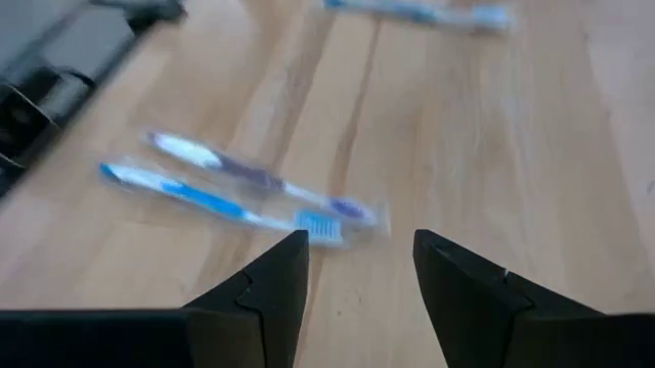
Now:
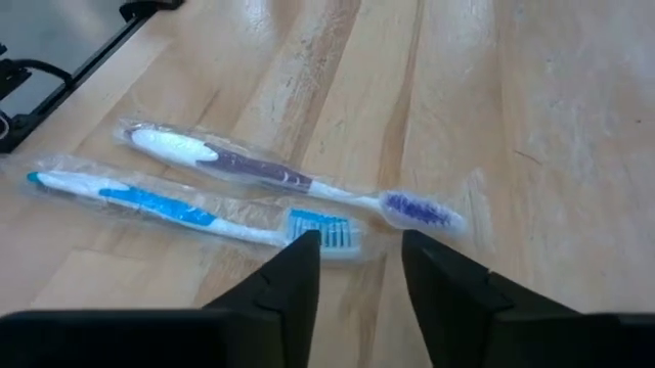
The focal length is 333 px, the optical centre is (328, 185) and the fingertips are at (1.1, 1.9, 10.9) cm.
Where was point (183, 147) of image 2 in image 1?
[196, 153]
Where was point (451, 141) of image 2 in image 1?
[381, 159]
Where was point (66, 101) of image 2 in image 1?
[90, 104]
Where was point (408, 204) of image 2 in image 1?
[349, 206]
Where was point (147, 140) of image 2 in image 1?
[168, 144]
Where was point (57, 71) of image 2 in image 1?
[82, 78]
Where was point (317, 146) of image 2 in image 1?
[291, 156]
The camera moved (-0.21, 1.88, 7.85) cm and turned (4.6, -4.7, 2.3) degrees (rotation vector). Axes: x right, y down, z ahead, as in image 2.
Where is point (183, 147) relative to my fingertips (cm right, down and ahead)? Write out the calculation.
Match in image 1: (196, 153)
Lens distortion: small
With the camera's turn undone = (196, 153) rotated by (-4.6, 4.7, -2.3) degrees = (227, 185)
Disparity in x = 227 - 183 = 44 px
Pixels from centre = 227 - 328 = -101 px
Depth = (focal length × move right - pixels from centre × move ahead) / disparity = (333 × (-0.21) - (-101) × 7.85) / 44 = (-69.93 - (-792.85)) / 44 = 722.92 / 44 = 16.4 cm
Right of the camera = (x - centre x) × depth / focal length = (183 - 328) × 16.4 / 333 = -7.1 cm
Down from the camera = (y - centre y) × depth / focal length = (147 - 185) × 16.4 / 333 = -1.9 cm
Offset = (right, down, depth) - fingertips = (-7.1, -1.9, 16.4) - (1.1, 1.9, 10.9) = (-8.2, -3.8, 5.5) cm
If I closed now, would that point be between the fingertips? no
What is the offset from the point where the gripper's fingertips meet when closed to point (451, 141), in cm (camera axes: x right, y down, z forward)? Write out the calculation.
Match in image 1: (381, 159)
Lens distortion: small
With the camera's turn undone = (381, 159) rotated by (-4.6, 4.7, -2.3) degrees = (409, 183)
Disparity in x = 409 - 451 = -42 px
Pixels from centre = 409 - 328 = 81 px
Depth = (focal length × move right - pixels from centre × move ahead) / disparity = (333 × (-0.21) - 81 × 7.85) / (-42) = (-69.93 - 635.85) / (-42) = -705.78 / (-42) = 16.8 cm
Right of the camera = (x - centre x) × depth / focal length = (451 - 328) × 16.8 / 333 = 6.2 cm
Down from the camera = (y - centre y) × depth / focal length = (141 - 185) × 16.8 / 333 = -2.2 cm
Offset = (right, down, depth) - fingertips = (6.2, -2.2, 16.8) - (1.1, 1.9, 10.9) = (5.1, -4.1, 5.9) cm
If I closed now, would that point be between the fingertips? no
